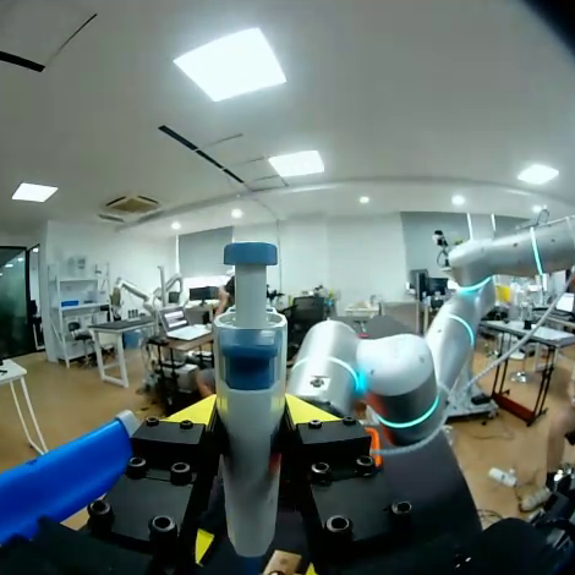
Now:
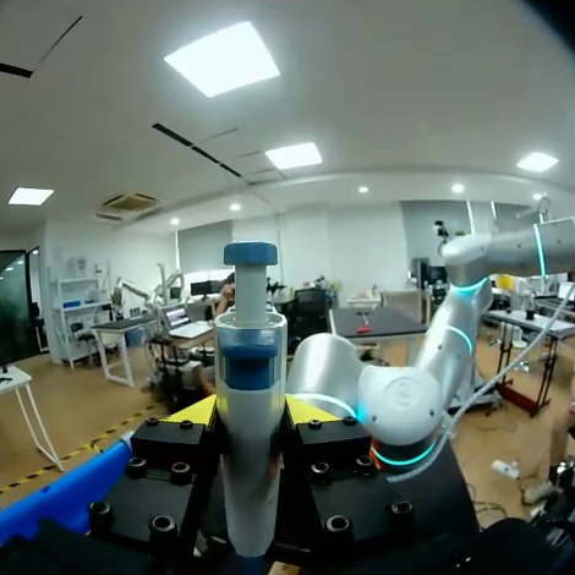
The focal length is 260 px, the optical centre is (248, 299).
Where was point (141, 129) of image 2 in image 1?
[146, 131]
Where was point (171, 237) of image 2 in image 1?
[172, 241]
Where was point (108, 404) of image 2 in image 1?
[102, 404]
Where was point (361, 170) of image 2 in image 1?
[362, 180]
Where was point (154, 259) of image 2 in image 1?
[154, 262]
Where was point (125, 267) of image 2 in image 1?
[125, 269]
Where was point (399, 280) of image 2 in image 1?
[397, 291]
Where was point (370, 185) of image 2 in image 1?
[370, 195]
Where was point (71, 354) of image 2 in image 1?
[67, 353]
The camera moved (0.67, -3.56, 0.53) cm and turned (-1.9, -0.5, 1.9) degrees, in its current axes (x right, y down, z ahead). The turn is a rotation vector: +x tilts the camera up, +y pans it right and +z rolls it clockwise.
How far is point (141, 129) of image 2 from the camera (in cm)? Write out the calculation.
In image 1: (146, 131)
Lens distortion: too large to triangulate
Depth ≈ 181.2 cm
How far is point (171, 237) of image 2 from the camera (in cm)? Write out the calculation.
In image 1: (172, 241)
Lens distortion: small
Without the rotation = (172, 241) rotated by (1.9, 0.5, -1.9) degrees = (172, 235)
Disparity in y = 235 - 237 = -2 px, too small to triangulate
Depth ≈ 636.9 cm
